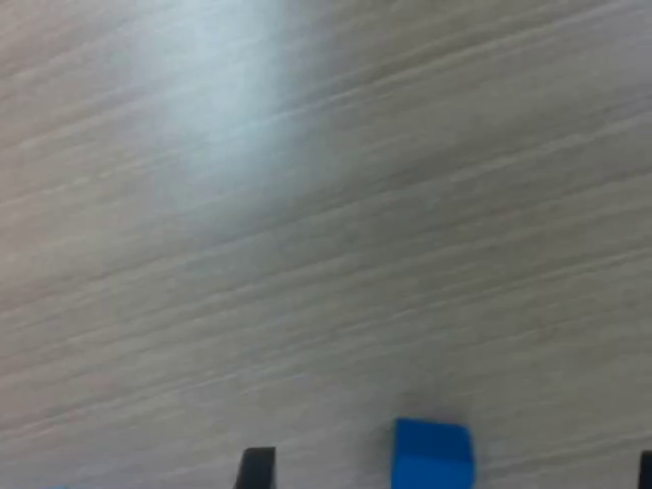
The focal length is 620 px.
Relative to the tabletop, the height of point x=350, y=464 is 0.0 inches.
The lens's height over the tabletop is 8.4 inches.
